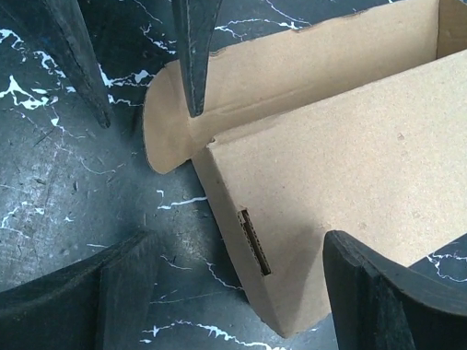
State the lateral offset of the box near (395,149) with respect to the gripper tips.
7.5 cm right.
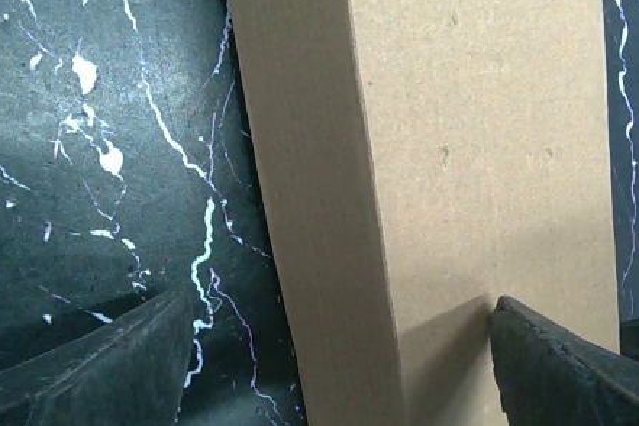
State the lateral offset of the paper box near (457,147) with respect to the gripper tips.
2.9 cm right.
